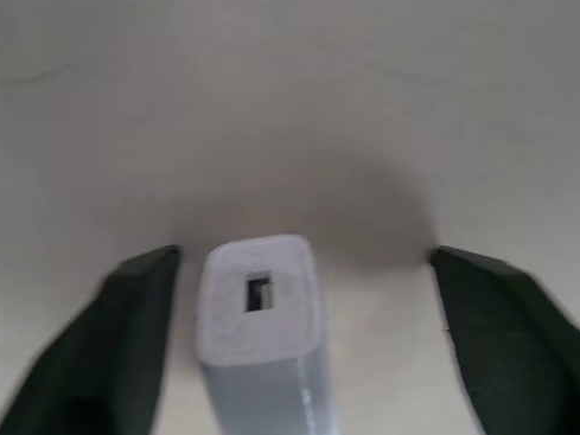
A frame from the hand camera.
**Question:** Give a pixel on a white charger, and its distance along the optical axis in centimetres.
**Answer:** [260, 319], 8.3cm

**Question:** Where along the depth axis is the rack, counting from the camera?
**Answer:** Rack not found

